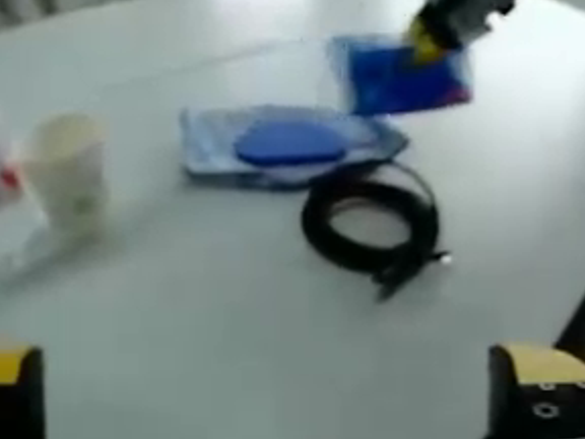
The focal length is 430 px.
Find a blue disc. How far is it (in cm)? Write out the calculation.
Location: (273, 143)
Edges: (234, 146), (345, 140)
Size in pixels = √((345 − 234)² + (146 − 140)²) = 111 px
Physical size ≈ 11.0 cm
Depth = focal length × physical size / size in pixels = 430 × 11.0 / 111 = 42.6 cm
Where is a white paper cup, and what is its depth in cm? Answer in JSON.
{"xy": [66, 163], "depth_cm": 27.6}
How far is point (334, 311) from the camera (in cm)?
26.9
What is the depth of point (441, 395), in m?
0.21
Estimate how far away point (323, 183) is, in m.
0.36
